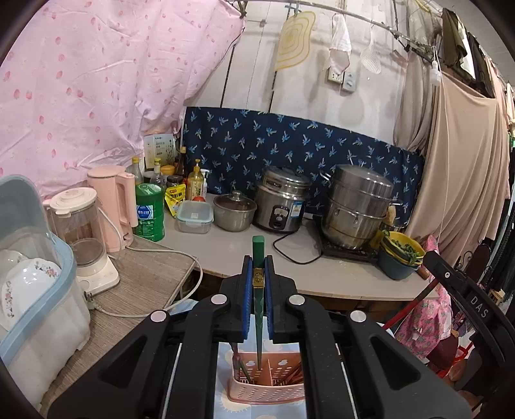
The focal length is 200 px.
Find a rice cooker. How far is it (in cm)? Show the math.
Position in the image: (283, 206)
Edge pixels: (256, 194), (303, 206)
Size in the image = √((303 − 256)² + (206 − 194)²) = 49 px
True size ≈ 21.1 cm
Distance = focal length × true size / size in the image = 200 × 21.1 / 49 = 86.1 cm
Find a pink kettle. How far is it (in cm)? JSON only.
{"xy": [112, 206], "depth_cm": 44.5}
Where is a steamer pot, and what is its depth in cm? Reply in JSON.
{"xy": [357, 206], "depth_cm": 68.6}
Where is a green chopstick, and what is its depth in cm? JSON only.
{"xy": [258, 251], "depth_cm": 11.3}
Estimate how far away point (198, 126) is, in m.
1.01
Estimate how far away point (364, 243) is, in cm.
75.9
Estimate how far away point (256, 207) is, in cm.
85.7
